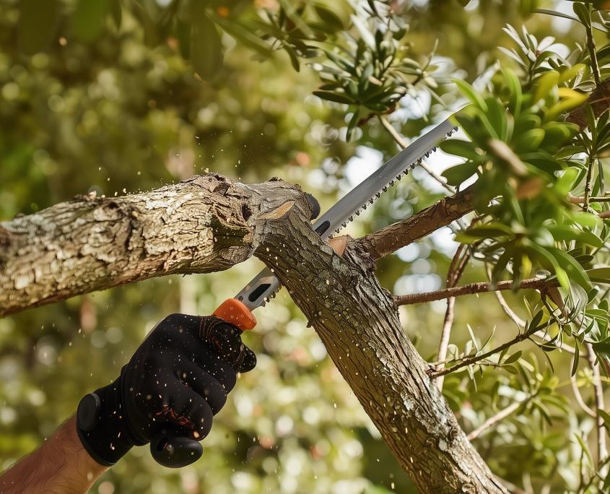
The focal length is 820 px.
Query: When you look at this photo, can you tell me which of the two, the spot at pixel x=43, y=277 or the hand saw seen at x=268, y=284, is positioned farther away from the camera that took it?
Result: the hand saw seen at x=268, y=284
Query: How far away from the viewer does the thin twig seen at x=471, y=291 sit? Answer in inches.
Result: ~29.0 inches
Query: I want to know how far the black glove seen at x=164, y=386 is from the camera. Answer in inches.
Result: ~27.4 inches
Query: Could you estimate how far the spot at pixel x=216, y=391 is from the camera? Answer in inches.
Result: ~28.6 inches
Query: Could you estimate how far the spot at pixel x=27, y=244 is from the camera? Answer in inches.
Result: ~20.5 inches
